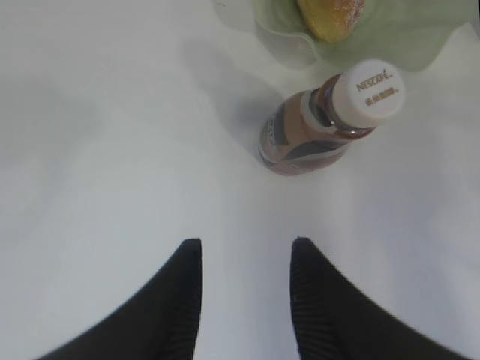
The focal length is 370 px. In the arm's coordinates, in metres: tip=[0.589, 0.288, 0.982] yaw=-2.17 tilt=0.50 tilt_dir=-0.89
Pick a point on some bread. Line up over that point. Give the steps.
Bread: pixel (330, 11)
Spot straight below the gripper: (206, 229)
Offset right in the image ≈ 0.096 m
Offset up in the image ≈ 0.182 m
Image right, in the arm's axes = (cos(yaw), sin(yaw)) = (cos(-2.17), sin(-2.17)) = (-0.564, -0.826)
Image up, in the arm's axes = (-sin(yaw), cos(yaw)) = (0.826, -0.564)
Move = offset right × image right + offset up × image up = 0.096 × (-0.564, -0.826) + 0.182 × (0.826, -0.564) = (0.096, -0.182) m
Goal = tip + move = (0.589, 0.288) + (0.096, -0.182) = (0.685, 0.106) m
Length of the move = √(0.096² + (-0.182)²) = 0.206 m
Lined up already (within 0.02 m)? 0.206 ≥ 0.02, so no
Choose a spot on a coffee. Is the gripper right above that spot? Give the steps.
Coffee: pixel (315, 135)
Spot straight below the gripper: (206, 229)
Offset right in the image ≈ 0.059 m
Offset up in the image ≈ 0.063 m
Image right, in the arm's axes = (cos(yaw), sin(yaw)) = (cos(-2.17), sin(-2.17)) = (-0.564, -0.826)
Image up, in the arm's axes = (-sin(yaw), cos(yaw)) = (0.826, -0.564)
Move = offset right × image right + offset up × image up = 0.059 × (-0.564, -0.826) + 0.063 × (0.826, -0.564) = (0.019, -0.084) m
Goal = tip + move = (0.589, 0.288) + (0.019, -0.084) = (0.608, 0.204) m
Length of the move = √(0.019² + (-0.084)²) = 0.086 m
Lined up (within 0.02 m)? 0.086 ≥ 0.02, so no
